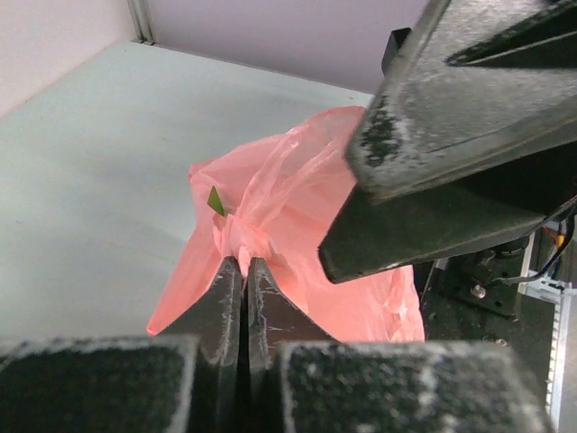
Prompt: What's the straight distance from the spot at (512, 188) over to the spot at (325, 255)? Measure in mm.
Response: Roughly 70 mm in a straight line.

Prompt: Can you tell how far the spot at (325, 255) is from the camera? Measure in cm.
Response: Depth: 13.3 cm.

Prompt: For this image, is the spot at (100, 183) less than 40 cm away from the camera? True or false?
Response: false

